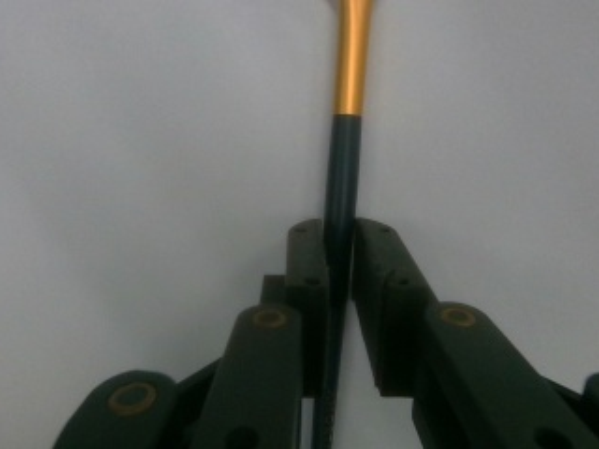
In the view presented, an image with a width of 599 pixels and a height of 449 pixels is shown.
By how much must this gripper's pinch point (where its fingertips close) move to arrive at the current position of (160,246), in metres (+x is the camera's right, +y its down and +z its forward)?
(-0.048, -0.001, 0.001)

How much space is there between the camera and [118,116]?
0.364ft

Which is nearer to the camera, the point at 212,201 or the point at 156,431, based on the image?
the point at 156,431

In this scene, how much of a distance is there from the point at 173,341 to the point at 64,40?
88 mm

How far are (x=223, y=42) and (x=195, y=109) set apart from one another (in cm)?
1.9

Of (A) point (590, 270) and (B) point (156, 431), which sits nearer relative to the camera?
(B) point (156, 431)

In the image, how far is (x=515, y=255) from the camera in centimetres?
10.8

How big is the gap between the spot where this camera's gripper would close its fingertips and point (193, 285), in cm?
4.0

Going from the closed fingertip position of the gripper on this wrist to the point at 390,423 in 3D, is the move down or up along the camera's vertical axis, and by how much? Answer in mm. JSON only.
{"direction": "down", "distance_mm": 50}

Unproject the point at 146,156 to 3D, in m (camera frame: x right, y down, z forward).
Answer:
(-0.042, -0.019, 0.112)

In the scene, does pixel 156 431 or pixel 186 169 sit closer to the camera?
pixel 156 431

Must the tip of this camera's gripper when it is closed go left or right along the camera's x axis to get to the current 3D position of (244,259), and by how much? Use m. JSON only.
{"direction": "left", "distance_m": 0.024}

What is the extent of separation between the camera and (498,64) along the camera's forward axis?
103 mm

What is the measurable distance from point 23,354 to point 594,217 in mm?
165

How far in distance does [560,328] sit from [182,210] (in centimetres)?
10.7

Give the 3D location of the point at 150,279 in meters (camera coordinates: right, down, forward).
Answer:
(-0.042, 0.016, 0.115)

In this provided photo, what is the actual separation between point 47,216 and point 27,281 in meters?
0.021

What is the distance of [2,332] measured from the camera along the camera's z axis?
0.395ft

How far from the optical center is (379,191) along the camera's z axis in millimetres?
108

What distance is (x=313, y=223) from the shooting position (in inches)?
3.87

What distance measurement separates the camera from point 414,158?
10.7 centimetres

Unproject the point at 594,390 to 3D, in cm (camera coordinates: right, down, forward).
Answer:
(4.0, 2.2, 5.4)

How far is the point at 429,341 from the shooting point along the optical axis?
0.063 meters

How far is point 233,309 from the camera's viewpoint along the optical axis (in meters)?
0.114
